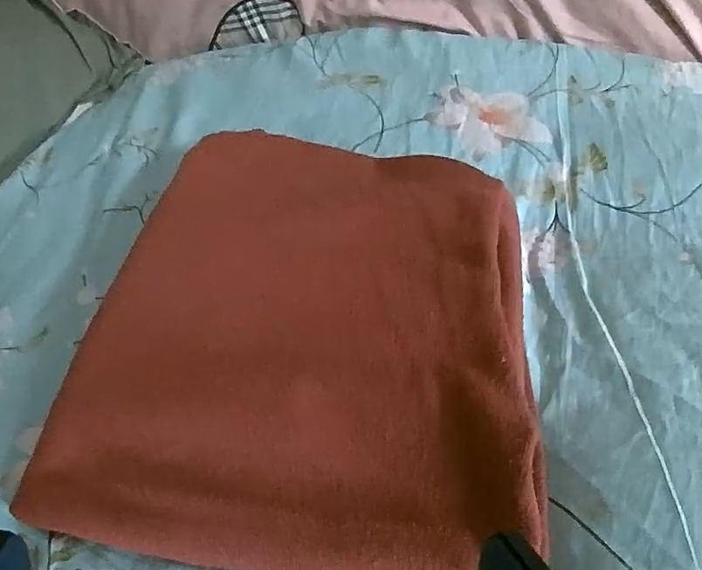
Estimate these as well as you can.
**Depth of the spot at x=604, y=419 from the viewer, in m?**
Roughly 0.233 m

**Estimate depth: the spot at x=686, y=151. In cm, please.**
Roughly 37.7 cm

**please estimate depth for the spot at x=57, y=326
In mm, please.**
Roughly 338 mm

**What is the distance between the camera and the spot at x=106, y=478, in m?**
Roughly 0.214 m

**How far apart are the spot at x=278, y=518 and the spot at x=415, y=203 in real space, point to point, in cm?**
Roughly 20.2 cm

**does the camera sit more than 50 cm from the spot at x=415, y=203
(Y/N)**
N

